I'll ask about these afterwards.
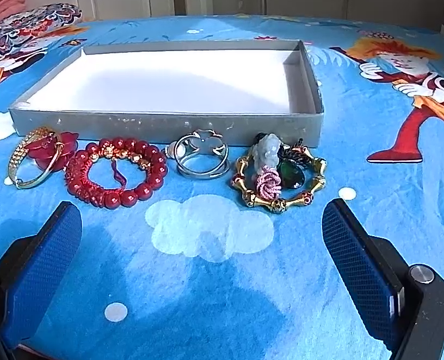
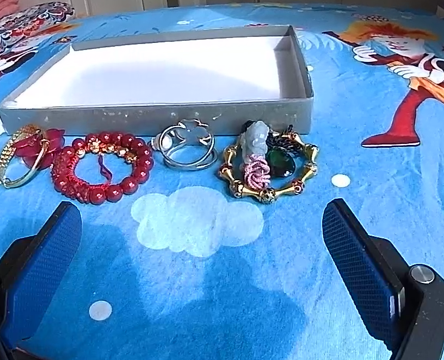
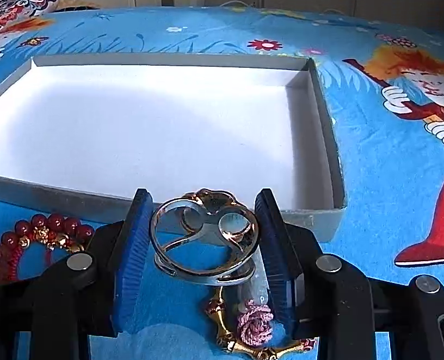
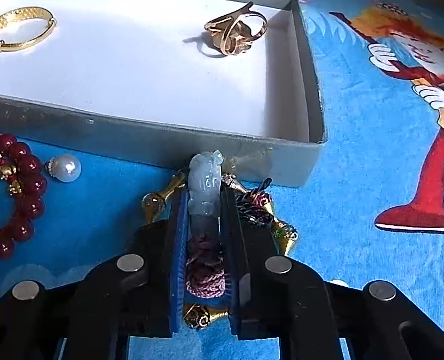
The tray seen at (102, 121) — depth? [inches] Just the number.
5.5

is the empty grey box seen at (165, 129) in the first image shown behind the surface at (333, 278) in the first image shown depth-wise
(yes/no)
Yes

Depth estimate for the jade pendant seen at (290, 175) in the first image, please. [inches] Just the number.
9.5

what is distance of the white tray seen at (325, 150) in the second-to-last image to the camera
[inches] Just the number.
8.6

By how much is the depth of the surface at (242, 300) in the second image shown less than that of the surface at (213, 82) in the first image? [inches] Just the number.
7.7

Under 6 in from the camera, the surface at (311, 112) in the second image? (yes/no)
No

